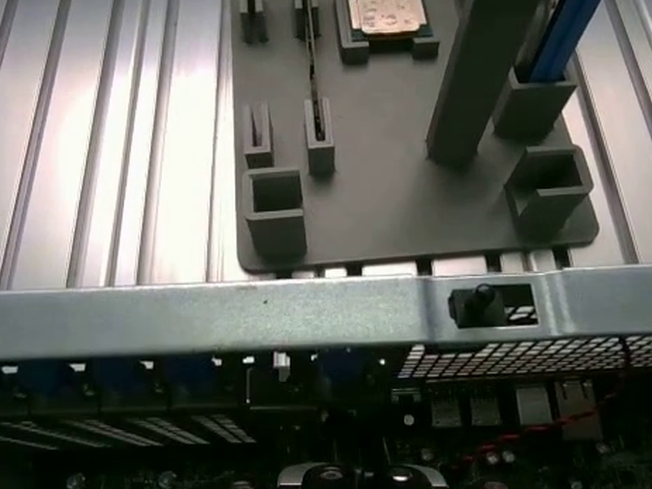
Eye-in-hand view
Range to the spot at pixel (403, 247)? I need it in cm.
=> About 32.0 cm.
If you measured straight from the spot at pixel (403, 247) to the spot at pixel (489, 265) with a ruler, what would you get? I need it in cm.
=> Roughly 5.1 cm in a straight line.
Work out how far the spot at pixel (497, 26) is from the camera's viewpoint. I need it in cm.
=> About 24.4 cm from the camera.
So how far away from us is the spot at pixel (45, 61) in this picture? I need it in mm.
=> Estimated at 390 mm.
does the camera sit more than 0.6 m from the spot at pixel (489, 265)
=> Nope.
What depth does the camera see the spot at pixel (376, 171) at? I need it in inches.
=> About 13.5 in.
